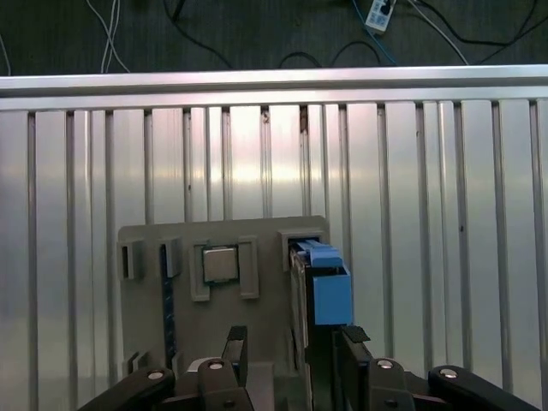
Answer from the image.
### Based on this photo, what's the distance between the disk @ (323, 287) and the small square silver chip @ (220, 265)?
6.4 inches or so.

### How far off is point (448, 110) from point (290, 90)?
About 6.5 inches.

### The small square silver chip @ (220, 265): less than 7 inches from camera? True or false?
false

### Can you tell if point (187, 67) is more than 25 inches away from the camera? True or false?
true

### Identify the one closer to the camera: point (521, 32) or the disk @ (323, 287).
Going with the disk @ (323, 287).

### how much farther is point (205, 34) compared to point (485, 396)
The gap is 43.6 inches.

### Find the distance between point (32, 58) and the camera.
The depth is 47.5 inches.

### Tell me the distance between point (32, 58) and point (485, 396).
My estimate is 61.4 inches.

